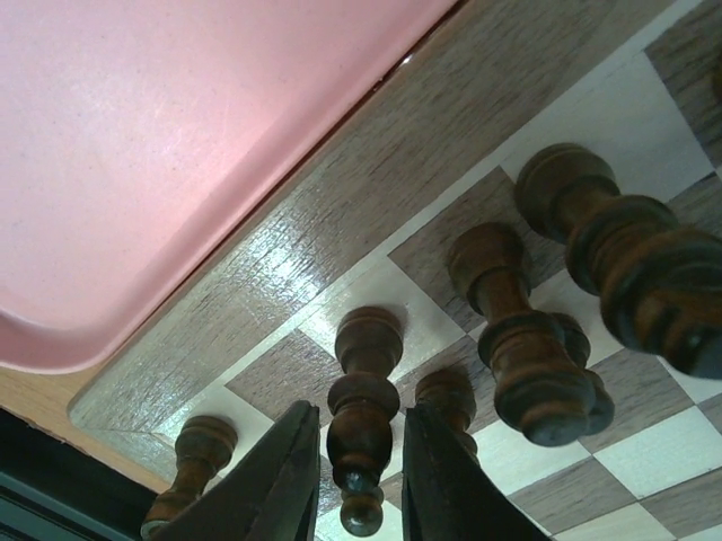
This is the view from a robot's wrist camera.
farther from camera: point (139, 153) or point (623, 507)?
Point (623, 507)

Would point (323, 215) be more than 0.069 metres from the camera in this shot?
Yes

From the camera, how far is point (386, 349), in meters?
0.104 metres

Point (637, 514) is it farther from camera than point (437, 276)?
Yes

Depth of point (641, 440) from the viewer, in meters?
0.125 metres

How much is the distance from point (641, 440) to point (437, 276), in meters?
0.082 metres

